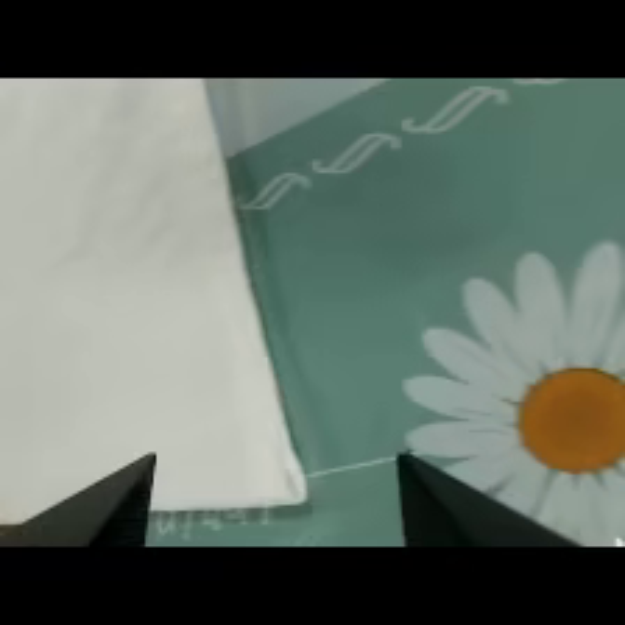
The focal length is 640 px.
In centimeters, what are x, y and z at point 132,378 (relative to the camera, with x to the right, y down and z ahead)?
(-6.8, 1.5, 31.3)

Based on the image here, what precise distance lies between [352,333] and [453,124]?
8.4 centimetres

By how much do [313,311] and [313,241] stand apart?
2.8 cm

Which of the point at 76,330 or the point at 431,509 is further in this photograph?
the point at 76,330

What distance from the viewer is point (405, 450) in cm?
25.6

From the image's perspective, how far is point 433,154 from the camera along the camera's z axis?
0.733 ft

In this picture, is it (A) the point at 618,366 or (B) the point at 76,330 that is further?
(B) the point at 76,330

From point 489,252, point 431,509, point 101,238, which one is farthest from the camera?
point 101,238

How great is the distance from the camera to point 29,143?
0.304 metres

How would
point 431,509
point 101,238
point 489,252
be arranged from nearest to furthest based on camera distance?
point 431,509 < point 489,252 < point 101,238

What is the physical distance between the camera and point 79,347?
12.75 inches

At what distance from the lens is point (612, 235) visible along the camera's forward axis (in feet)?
0.671

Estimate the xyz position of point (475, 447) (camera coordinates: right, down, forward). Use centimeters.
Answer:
(7.7, 3.8, 24.2)

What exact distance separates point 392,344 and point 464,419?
39 mm

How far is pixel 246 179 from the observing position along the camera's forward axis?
0.259 metres

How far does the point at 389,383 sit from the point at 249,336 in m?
0.064

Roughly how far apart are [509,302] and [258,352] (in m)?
0.105

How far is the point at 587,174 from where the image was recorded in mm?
203

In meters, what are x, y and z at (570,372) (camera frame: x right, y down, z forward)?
(0.103, 0.009, 0.220)

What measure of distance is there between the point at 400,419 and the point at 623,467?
0.078m

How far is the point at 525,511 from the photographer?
240mm

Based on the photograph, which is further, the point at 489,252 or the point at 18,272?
the point at 18,272

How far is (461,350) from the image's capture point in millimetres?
236
